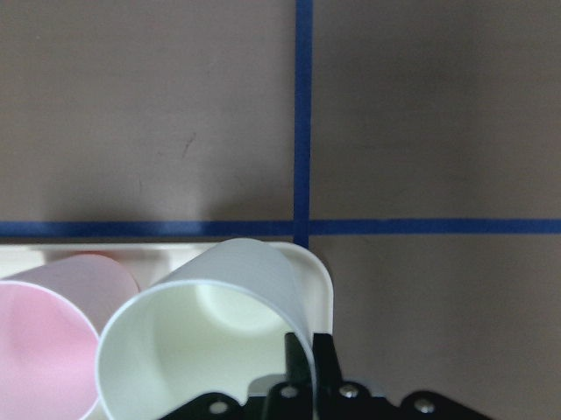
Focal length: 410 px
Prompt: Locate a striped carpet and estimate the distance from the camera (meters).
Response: not visible

Prompt: What depth does the camera see the cup at <202, 342> at?
Response: 0.212 metres

